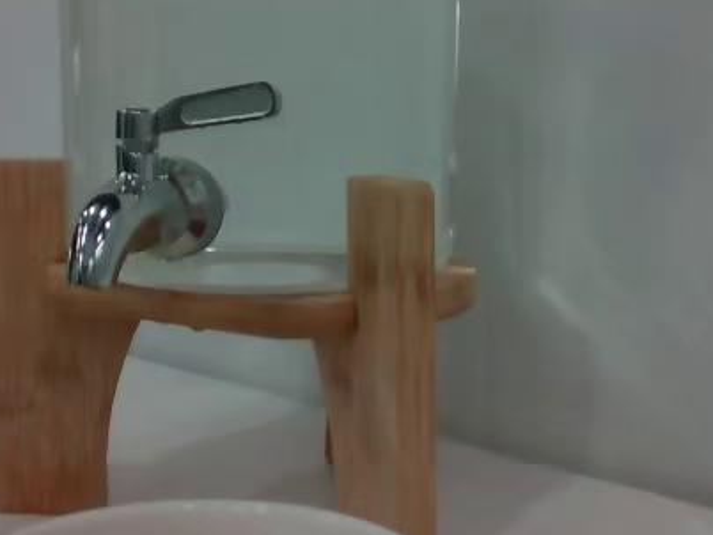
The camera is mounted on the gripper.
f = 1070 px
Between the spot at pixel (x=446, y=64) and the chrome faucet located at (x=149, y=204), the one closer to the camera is the chrome faucet located at (x=149, y=204).
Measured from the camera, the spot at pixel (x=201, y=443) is 546mm away.
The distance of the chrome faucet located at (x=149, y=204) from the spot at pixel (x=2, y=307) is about 126mm.
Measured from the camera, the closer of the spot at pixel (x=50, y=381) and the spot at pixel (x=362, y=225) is the spot at pixel (x=362, y=225).
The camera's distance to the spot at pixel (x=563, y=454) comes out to 519mm.
